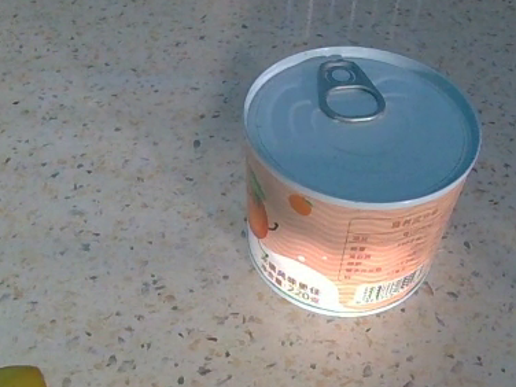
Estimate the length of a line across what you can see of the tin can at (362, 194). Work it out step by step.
True size ≈ 9.7 cm
Opposite edges: (362, 47), (362, 316)
Size in pixels = 316 - 47 = 269 px
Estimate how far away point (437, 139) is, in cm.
16.8
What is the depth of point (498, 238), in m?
0.22
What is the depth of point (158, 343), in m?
0.18
